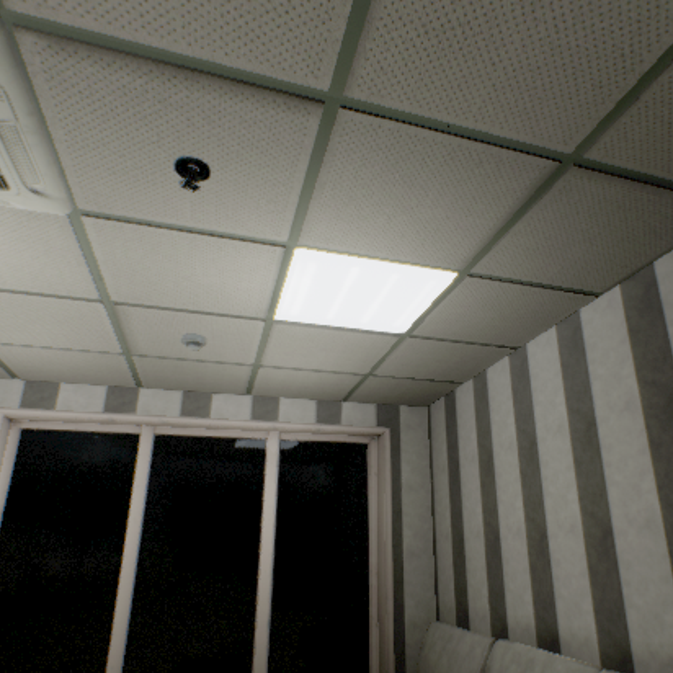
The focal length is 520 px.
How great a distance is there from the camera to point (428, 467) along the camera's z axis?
5652mm

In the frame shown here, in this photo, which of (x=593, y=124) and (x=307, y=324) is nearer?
(x=593, y=124)

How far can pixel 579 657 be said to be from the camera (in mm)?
3039

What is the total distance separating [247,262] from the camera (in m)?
2.98

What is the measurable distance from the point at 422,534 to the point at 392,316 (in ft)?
9.54

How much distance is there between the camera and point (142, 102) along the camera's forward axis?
77.6 inches

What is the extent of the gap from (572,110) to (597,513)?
7.81ft

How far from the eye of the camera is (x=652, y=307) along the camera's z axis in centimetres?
279

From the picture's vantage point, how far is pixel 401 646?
4930 mm

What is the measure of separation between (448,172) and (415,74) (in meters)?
0.52

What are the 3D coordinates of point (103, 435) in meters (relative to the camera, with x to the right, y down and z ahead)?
(-2.19, 0.96, 5.27)

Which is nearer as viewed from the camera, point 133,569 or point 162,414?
point 133,569

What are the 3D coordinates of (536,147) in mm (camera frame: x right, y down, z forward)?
(815, -761, 2062)

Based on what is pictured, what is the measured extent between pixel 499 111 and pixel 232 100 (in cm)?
96

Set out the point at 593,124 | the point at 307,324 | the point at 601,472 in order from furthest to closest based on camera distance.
the point at 307,324 → the point at 601,472 → the point at 593,124

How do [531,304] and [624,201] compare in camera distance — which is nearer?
[624,201]

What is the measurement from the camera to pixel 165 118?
2.04 m

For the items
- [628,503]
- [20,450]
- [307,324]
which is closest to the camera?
[628,503]

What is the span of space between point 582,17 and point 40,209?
2309mm

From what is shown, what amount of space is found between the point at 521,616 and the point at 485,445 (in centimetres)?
139

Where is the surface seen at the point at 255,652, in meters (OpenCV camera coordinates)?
(-0.72, 2.89, 4.78)

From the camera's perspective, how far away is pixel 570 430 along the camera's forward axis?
11.1ft

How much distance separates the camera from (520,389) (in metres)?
4.04
